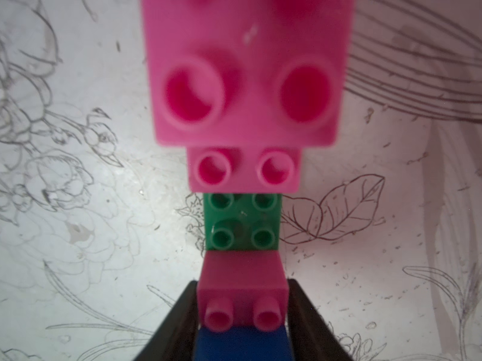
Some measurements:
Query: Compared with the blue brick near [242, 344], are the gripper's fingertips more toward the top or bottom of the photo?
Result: Top
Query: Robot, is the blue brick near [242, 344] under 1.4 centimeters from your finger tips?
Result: Nope
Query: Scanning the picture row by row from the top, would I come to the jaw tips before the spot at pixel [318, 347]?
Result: Yep
